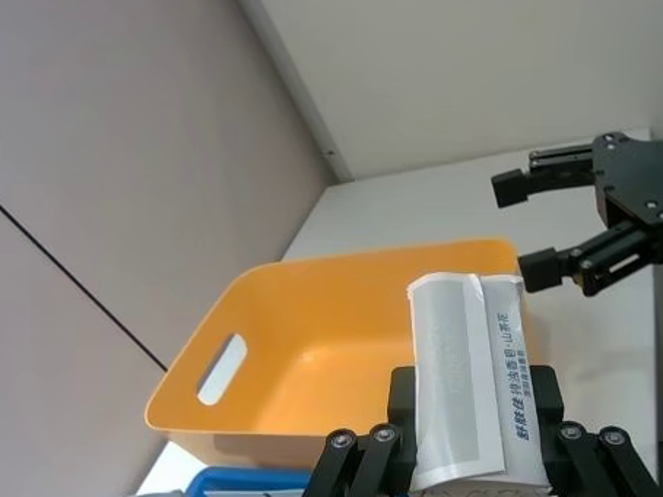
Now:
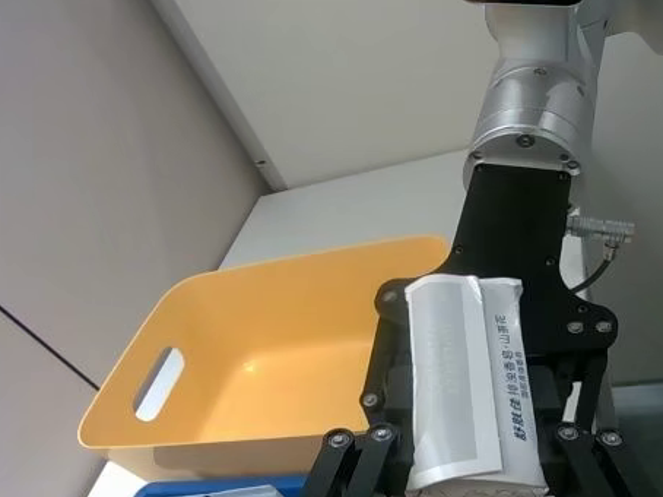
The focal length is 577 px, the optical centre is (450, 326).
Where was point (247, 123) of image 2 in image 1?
[318, 115]
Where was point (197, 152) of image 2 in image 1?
[269, 143]
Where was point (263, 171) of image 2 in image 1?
[331, 162]
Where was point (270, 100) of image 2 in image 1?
[342, 93]
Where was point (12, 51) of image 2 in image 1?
[104, 43]
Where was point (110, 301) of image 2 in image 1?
[179, 286]
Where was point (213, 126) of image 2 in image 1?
[285, 117]
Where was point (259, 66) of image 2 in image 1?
[332, 59]
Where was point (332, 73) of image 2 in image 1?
[403, 68]
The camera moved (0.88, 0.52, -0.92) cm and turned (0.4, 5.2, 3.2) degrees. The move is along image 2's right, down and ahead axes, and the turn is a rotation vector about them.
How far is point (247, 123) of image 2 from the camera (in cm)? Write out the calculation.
Same point in image 1: (318, 115)
Lens distortion: small
With the camera's turn undone = (318, 115) rotated by (-0.4, -5.2, -3.2) degrees = (250, 123)
Shift in x = 250 - 247 = 3 px, too small to triangulate
Estimated depth ~ 87.2 cm
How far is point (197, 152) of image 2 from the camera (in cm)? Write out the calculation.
Same point in image 1: (269, 143)
Lens distortion: small
With the camera's turn undone = (269, 143) rotated by (-0.4, -5.2, -3.2) degrees = (200, 153)
Shift in x = 200 - 197 = 3 px, too small to triangulate
Estimated depth ~ 85.1 cm
